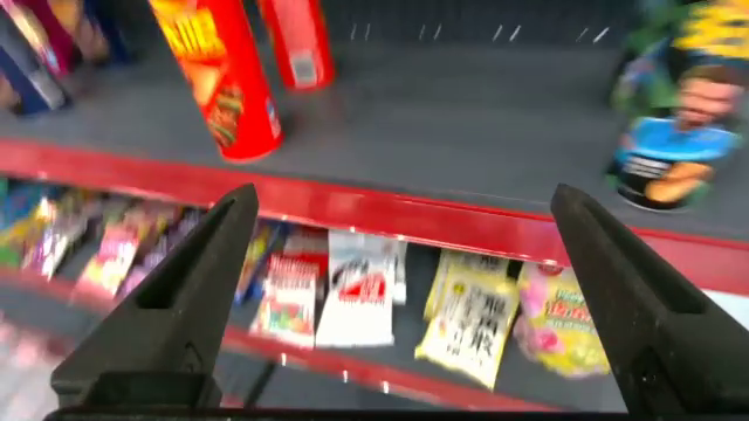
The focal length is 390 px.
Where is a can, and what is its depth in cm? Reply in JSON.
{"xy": [204, 25], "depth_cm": 27.1}
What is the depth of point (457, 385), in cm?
61.7
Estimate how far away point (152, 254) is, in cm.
86.0
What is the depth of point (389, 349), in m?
0.661
